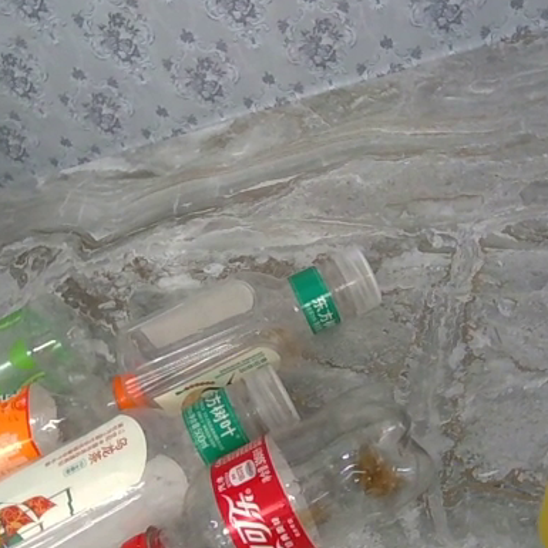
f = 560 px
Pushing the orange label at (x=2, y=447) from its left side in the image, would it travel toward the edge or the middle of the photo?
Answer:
the middle
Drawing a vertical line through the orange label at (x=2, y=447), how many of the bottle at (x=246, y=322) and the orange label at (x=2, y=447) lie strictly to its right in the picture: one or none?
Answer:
one
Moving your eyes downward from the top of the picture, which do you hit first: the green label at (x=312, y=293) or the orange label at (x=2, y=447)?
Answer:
the green label
